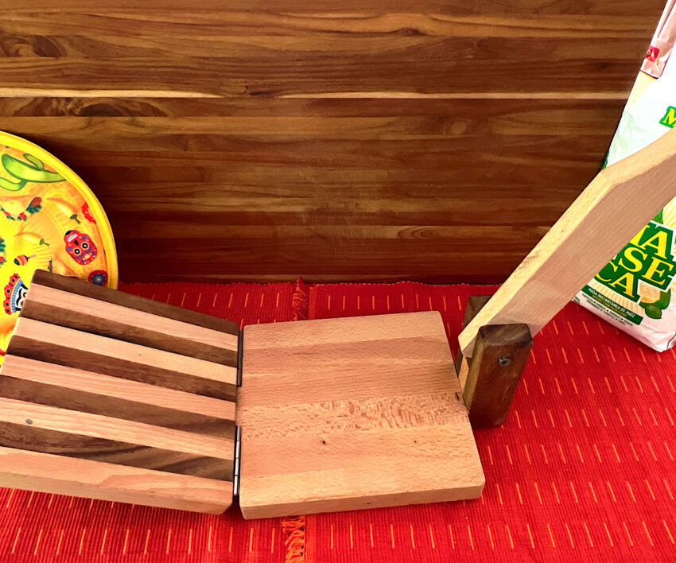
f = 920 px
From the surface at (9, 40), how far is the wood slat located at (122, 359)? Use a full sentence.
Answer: A string stretched from the surface at (9, 40) to the wood slat located at (122, 359) would measure 277 mm.
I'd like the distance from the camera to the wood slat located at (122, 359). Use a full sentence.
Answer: The range from the camera to the wood slat located at (122, 359) is 774 mm.
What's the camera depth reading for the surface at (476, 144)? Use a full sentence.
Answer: The surface at (476, 144) appears at a camera distance of 829 mm.
